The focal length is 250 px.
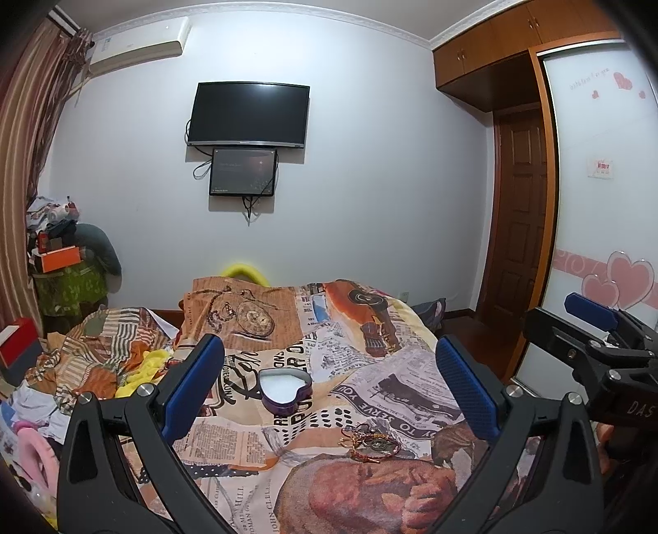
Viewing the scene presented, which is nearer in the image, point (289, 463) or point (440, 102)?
point (289, 463)

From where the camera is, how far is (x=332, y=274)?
1.739 meters

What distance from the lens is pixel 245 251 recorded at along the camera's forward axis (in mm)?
1543

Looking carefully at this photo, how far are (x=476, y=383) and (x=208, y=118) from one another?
65.55 inches

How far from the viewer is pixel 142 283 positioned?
1.368 meters

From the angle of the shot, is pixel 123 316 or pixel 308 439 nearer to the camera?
pixel 308 439

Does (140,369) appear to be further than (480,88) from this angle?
No

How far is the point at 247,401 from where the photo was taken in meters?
0.391

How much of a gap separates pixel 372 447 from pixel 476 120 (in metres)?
2.566

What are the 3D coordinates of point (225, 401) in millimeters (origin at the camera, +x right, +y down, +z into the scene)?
(-186, 244, 376)

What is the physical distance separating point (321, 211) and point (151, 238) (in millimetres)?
1145

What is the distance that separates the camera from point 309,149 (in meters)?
1.497

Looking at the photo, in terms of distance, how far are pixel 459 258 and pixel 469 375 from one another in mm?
2248

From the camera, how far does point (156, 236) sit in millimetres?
1340

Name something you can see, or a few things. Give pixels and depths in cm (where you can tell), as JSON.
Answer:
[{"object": "red box", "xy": [18, 348]}, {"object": "bed", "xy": [369, 353]}, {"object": "purple heart-shaped tin", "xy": [284, 391], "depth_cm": 40.1}]

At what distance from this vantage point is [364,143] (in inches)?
62.31

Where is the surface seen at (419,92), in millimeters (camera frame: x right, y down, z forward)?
(719, -1378, 1584)

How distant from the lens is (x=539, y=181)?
1.379m
